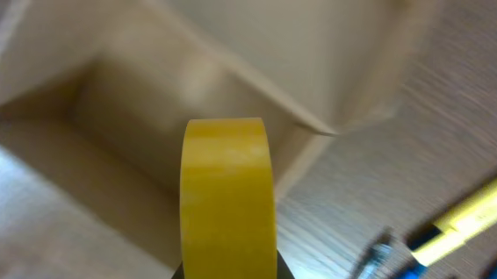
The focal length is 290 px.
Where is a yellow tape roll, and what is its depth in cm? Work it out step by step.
Position in the image: (227, 207)
Opposite edges: (181, 218), (275, 216)
Size in pixels = sqrt((275 - 181)^2 + (218 - 216)^2) = 94 px
Physical size: about 2.2 cm
Depth = focal length * physical size / size in pixels = 290 * 2.2 / 94 = 6.8 cm
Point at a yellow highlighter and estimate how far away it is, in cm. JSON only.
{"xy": [488, 206], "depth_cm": 25.5}
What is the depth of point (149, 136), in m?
0.28
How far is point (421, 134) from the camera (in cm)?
25.9
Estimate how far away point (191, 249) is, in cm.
6.7
